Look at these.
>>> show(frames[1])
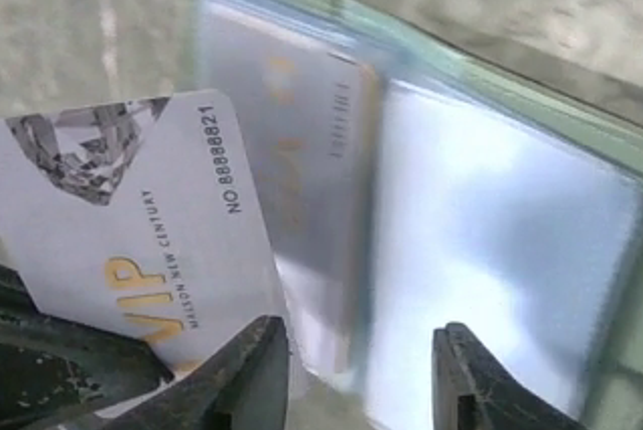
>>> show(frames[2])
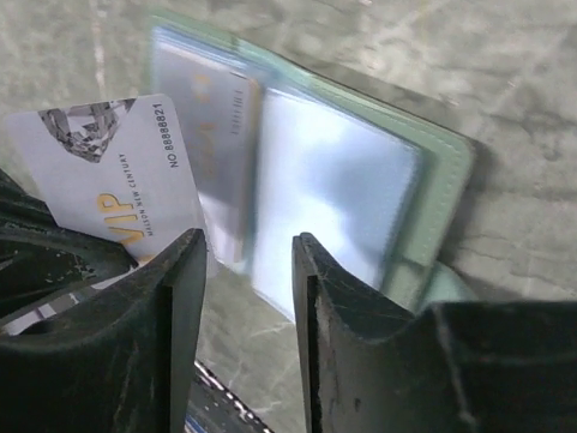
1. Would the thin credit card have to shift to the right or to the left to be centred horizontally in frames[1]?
right
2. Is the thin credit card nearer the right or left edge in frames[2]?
left
